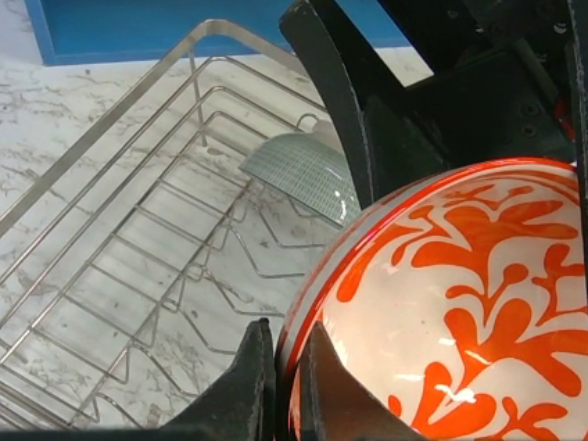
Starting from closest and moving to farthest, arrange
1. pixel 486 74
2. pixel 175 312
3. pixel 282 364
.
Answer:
pixel 282 364, pixel 486 74, pixel 175 312

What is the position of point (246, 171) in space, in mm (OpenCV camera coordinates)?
(-32, -32, 364)

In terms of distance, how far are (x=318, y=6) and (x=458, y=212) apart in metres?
0.08

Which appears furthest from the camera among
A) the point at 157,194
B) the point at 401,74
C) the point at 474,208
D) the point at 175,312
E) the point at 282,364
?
the point at 401,74

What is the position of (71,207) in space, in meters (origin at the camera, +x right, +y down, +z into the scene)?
(-0.180, -0.010, 0.442)

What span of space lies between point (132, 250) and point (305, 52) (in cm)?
28.9

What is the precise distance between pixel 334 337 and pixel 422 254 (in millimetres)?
37

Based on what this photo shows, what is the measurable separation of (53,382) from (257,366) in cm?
32.3

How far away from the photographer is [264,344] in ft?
0.40

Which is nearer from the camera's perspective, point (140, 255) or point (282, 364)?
point (282, 364)

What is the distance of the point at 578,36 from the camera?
0.393 feet

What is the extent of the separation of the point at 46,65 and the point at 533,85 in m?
0.46

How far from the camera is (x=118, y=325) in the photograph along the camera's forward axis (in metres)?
0.40

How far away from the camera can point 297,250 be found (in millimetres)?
460

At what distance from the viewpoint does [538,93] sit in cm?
17.8

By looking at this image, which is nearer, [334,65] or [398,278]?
[398,278]

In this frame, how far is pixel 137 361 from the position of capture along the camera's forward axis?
390 mm

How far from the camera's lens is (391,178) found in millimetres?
187

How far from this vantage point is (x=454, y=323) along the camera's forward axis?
0.562ft

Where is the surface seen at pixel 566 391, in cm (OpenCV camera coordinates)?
(8.6, 5.4, 16.6)

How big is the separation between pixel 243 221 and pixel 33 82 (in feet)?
0.76

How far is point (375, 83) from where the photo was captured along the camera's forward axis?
189mm

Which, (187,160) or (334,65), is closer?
(334,65)
